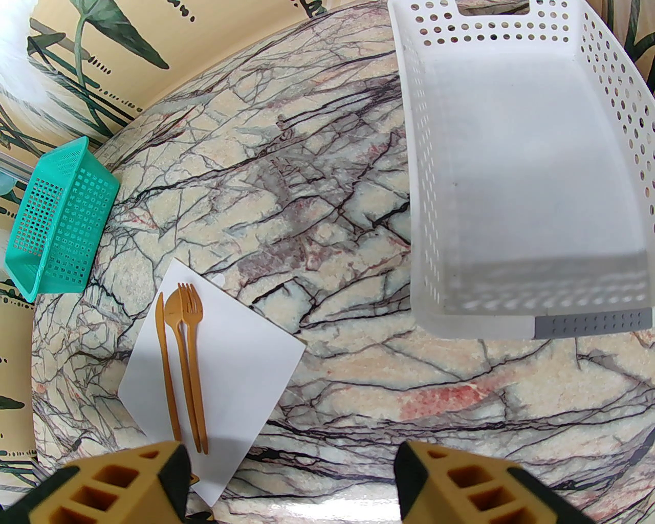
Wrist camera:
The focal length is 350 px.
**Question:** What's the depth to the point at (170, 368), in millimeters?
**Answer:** Around 339 millimeters.

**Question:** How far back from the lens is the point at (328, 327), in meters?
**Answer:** The camera is 0.270 meters from the point at (328, 327).

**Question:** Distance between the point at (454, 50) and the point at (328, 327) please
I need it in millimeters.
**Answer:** Somewhere around 296 millimeters.

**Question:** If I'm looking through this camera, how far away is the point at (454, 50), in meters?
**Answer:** Its depth is about 0.261 meters.

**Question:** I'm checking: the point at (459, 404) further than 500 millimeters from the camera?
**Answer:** No

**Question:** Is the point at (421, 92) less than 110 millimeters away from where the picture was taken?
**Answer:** No

